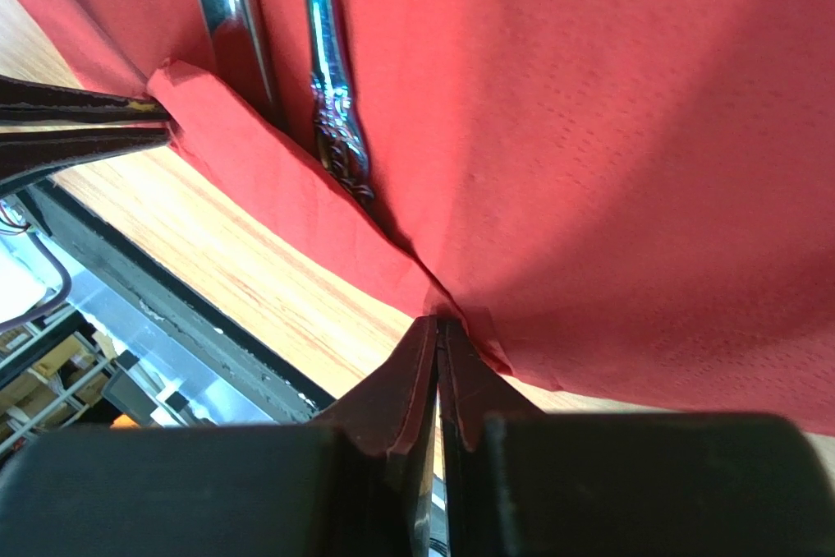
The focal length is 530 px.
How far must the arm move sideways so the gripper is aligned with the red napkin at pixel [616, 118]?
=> 0.026 meters to the right
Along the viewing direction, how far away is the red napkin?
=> ~0.077 meters
